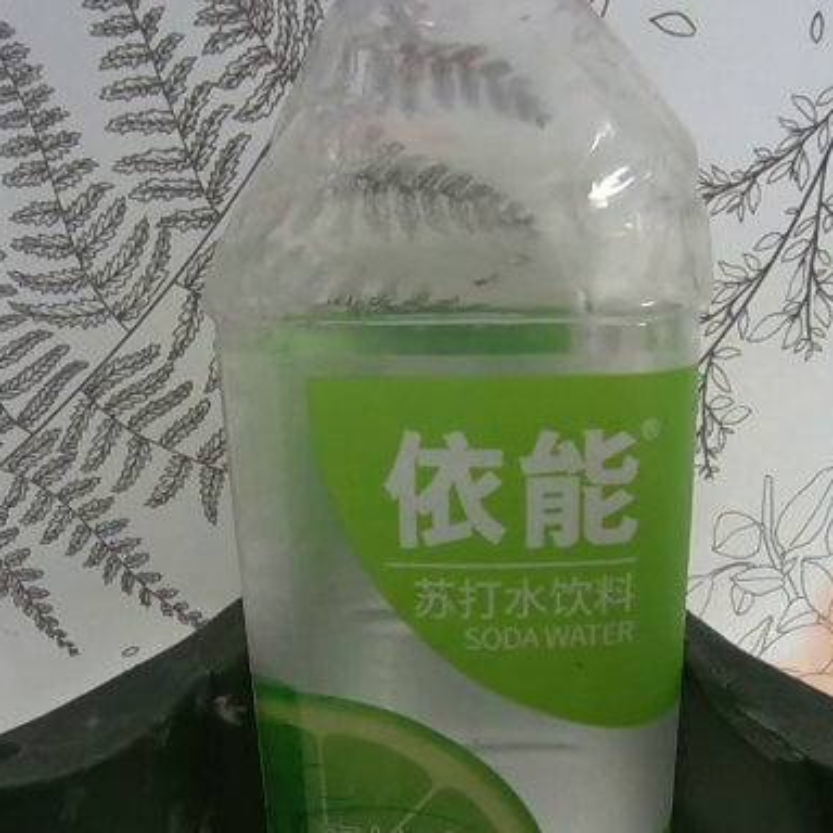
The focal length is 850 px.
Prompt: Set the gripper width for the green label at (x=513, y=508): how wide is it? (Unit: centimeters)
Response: Around 3.7 cm, I'd say.

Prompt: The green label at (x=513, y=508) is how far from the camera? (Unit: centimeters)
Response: The camera is 8.6 cm from the green label at (x=513, y=508).

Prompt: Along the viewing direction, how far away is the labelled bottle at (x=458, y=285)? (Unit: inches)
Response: The depth is 3.2 in.

